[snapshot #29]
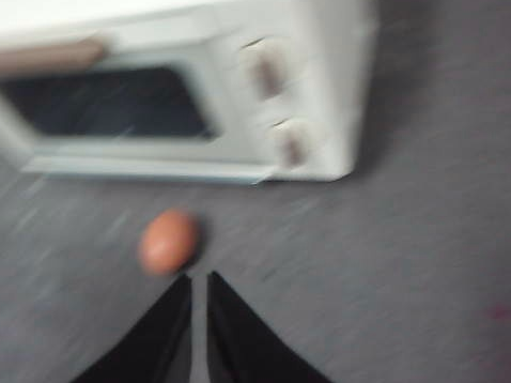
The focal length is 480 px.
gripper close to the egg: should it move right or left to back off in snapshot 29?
right
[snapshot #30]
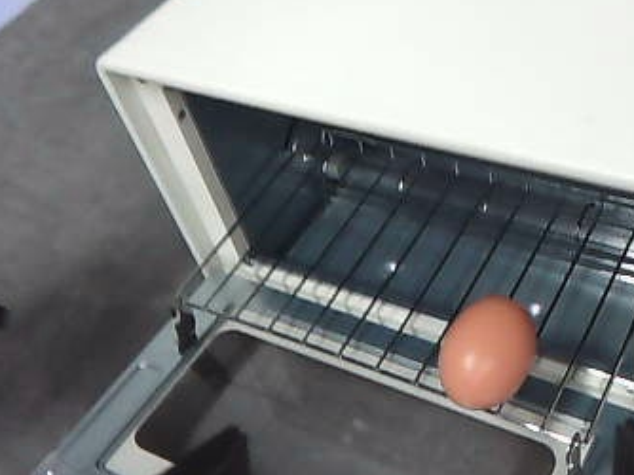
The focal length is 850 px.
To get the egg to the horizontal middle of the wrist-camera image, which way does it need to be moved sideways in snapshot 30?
left
